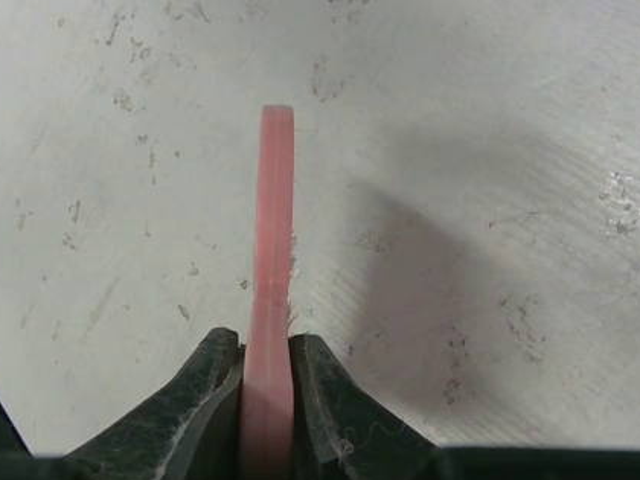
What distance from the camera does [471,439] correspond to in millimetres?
274

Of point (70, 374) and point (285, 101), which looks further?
point (70, 374)

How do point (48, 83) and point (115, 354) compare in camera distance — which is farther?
point (48, 83)

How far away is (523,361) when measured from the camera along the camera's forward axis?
0.878 feet

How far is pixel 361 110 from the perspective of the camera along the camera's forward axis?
0.324 metres

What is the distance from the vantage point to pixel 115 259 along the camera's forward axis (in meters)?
0.403

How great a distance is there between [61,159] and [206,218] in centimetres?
14.5

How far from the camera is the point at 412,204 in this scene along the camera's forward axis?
303 mm

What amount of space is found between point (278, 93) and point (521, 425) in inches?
7.99

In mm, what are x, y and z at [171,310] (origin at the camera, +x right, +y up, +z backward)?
(-85, -40, -372)

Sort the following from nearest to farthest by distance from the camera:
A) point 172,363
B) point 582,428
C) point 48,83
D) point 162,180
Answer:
point 582,428 < point 172,363 < point 162,180 < point 48,83

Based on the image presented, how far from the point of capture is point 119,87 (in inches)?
16.69

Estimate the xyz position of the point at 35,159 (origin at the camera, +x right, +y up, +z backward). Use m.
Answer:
(-0.203, 0.058, -0.462)

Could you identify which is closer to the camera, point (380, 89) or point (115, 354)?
point (380, 89)

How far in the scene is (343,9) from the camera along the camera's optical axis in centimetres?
33.8

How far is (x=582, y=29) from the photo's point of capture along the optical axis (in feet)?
0.903

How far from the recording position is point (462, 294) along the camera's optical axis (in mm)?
285

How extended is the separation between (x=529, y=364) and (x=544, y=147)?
0.088 metres

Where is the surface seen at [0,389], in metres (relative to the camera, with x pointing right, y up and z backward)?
(-0.226, -0.105, -0.448)

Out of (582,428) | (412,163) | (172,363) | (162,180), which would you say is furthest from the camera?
(162,180)

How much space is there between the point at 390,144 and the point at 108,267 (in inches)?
7.81

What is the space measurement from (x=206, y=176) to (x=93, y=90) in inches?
5.00

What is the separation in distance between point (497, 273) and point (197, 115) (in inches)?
7.77
